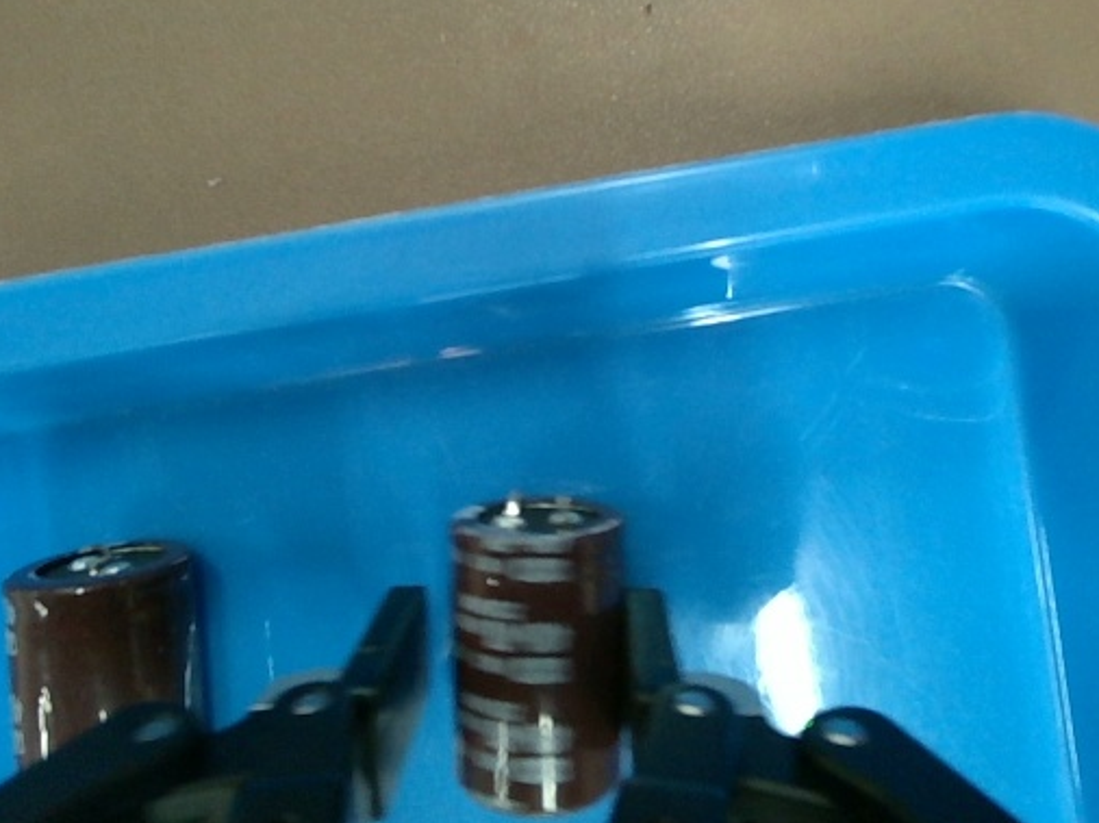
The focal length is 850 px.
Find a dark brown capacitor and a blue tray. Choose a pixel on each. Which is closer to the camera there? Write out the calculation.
Dark brown capacitor: pixel (537, 563), depth ≈ 13.2 cm
Blue tray: pixel (908, 396), depth ≈ 15.8 cm
Compare the depths: 13.2 < 15.8
Closer: dark brown capacitor
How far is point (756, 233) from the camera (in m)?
0.13
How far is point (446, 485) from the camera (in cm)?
16.1
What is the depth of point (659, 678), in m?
0.13
